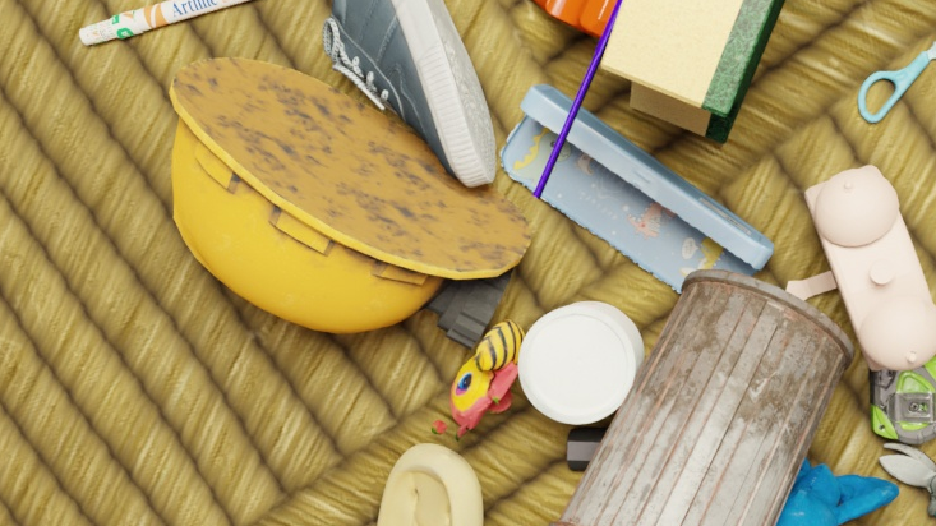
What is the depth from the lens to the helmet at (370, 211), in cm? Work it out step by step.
Edge pixels: (170, 86), (520, 261)
True size across the line of sight ~ 27.2 cm
Apparent size = sqrt((520 - 170)**2 + (261 - 86)**2) = 391 px
Focal length ~ 1170 px
Distance from the camera = focal length * true size / apparent size = 1170 * 27.2 / 391 = 81.4 cm
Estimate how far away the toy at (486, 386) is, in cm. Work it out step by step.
Edge pixels: (497, 323), (471, 430)
True size across the line of sight ~ 8.0 cm
Apparent size = sqrt((497 - 471)**2 + (430 - 323)**2) = 110 px
Distance from the camera = focal length * true size / apparent size = 1170 * 8.0 / 110 = 85.1 cm
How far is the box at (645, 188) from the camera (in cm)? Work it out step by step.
Edge pixels: (521, 101), (761, 269)
True size across the line of sight ~ 21.1 cm
Apparent size = sqrt((761 - 521)**2 + (269 - 101)**2) = 293 px
Distance from the camera = focal length * true size / apparent size = 1170 * 21.1 / 293 = 84.3 cm
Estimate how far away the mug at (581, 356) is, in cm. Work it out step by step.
Edge pixels: (517, 360), (643, 360)
True size across the line of sight ~ 8.9 cm
Apparent size = 643 - 517 = 126 px
Distance from the camera = focal length * true size / apparent size = 1170 * 8.9 / 126 = 82.6 cm
